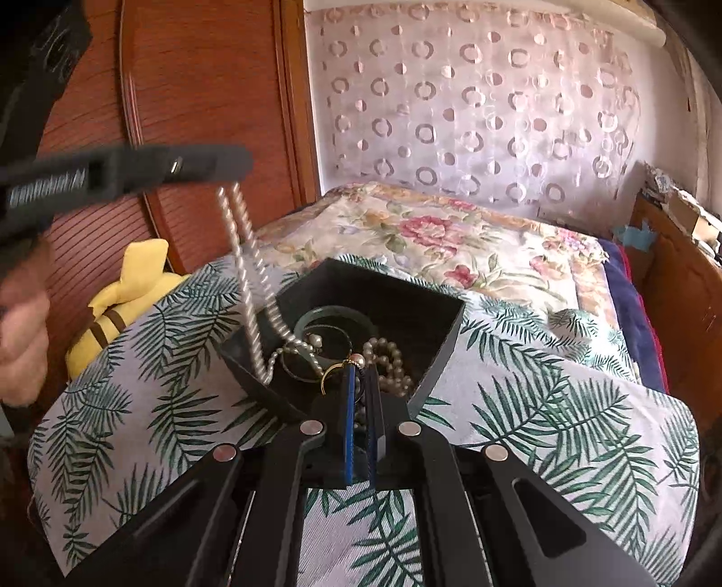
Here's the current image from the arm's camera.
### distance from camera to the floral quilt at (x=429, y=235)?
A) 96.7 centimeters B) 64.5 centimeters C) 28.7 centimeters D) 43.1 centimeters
A

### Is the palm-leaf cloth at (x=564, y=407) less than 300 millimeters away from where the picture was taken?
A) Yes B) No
A

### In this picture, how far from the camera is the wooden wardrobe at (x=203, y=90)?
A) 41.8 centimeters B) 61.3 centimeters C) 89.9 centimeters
B

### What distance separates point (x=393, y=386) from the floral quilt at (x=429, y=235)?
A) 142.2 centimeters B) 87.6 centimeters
B

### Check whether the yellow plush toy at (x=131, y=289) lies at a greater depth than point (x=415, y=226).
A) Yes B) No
B

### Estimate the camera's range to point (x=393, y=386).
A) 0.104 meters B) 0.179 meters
B

